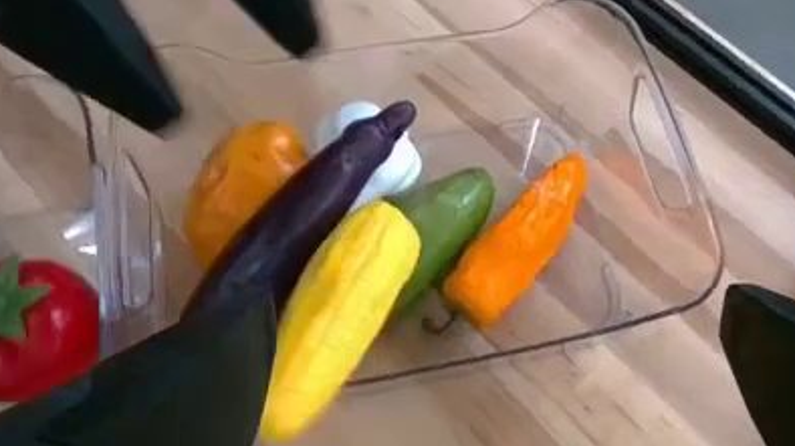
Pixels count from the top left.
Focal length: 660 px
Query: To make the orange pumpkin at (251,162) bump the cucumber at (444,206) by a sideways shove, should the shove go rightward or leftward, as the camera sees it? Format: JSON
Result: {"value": "rightward"}
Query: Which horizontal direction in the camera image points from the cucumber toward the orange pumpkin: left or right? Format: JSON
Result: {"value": "left"}
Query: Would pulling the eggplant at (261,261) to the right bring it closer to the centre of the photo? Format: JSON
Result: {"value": "yes"}
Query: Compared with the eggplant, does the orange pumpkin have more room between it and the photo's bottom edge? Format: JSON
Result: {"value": "yes"}
